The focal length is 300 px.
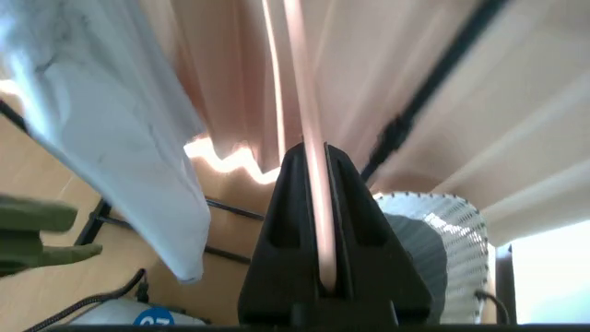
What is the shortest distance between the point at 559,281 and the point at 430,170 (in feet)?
1.557

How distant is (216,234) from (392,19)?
86.5cm

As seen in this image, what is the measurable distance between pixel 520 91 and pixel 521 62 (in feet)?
0.264

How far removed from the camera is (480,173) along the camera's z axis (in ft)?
2.738

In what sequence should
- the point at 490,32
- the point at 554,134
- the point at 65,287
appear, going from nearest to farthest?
the point at 490,32 → the point at 554,134 → the point at 65,287

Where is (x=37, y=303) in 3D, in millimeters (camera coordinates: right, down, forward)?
(-785, 418, 909)

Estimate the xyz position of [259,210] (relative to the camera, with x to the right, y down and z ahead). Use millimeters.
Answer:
(-125, 159, 1103)

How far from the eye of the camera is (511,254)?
1017 mm

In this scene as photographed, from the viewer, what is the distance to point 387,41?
0.516 metres

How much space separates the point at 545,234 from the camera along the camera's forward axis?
940 mm

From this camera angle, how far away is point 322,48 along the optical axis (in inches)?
22.41

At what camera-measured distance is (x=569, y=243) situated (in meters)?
0.865

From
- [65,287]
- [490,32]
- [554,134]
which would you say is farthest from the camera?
[65,287]

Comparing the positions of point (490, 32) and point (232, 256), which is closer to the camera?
point (490, 32)

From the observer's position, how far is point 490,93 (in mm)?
583

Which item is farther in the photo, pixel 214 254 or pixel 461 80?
pixel 214 254

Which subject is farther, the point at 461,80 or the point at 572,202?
the point at 572,202

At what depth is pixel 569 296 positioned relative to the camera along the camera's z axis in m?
0.809

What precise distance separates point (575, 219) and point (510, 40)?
702mm

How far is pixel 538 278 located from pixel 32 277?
5.156ft

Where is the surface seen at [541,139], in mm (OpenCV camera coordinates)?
(559, -63, 668)

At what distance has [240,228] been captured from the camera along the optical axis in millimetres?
1073

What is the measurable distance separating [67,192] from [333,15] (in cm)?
108.4
